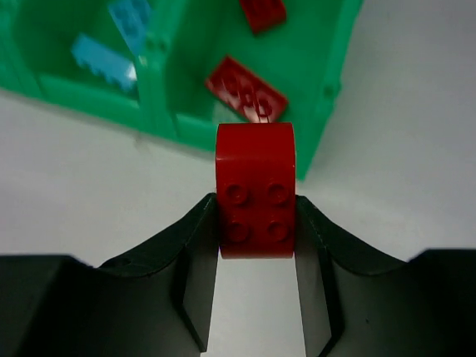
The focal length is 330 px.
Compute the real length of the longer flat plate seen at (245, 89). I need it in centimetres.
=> About 6.5 cm
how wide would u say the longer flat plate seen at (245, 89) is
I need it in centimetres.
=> About 3.1 cm
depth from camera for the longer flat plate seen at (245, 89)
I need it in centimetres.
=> About 26.1 cm
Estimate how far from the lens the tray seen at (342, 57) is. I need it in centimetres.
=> About 20.5 cm
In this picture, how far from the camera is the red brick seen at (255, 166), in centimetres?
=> About 12.8 cm
